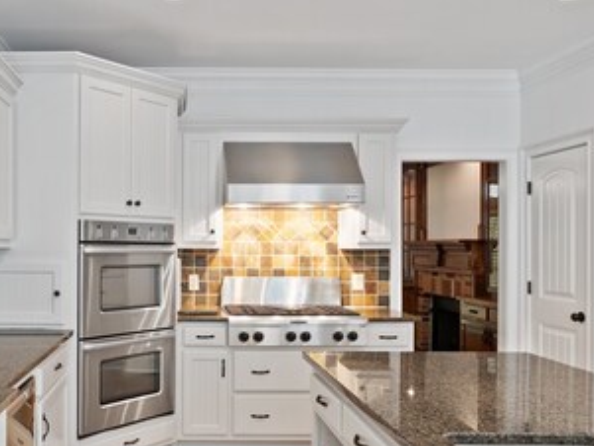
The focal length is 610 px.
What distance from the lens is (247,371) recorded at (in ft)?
13.3

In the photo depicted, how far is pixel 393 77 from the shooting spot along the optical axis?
4782mm

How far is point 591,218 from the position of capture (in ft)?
13.7

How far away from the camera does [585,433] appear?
1.59 meters

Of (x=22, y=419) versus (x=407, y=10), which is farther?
(x=407, y=10)

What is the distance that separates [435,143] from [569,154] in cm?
86

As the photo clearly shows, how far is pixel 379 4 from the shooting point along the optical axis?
353 cm

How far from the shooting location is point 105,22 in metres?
3.51

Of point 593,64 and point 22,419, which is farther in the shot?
point 593,64

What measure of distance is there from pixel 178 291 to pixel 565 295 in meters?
2.59

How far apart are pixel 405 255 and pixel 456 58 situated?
12.2 feet

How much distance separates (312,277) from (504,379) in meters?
2.56

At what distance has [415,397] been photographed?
190cm

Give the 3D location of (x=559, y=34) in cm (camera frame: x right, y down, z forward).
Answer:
(155, -113, 419)

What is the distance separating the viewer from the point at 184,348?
396 cm

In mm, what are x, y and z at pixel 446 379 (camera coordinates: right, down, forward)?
(490, 538, 2183)

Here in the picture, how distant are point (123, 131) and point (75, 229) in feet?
2.21

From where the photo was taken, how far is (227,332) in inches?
157

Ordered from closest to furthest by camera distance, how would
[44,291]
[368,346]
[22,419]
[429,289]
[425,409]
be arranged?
[425,409], [22,419], [44,291], [368,346], [429,289]

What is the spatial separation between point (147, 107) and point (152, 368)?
1.62 metres

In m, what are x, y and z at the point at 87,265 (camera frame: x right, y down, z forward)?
(-1.19, 0.24, 3.31)

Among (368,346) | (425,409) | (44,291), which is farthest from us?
(368,346)

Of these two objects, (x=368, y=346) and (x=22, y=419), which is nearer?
(x=22, y=419)
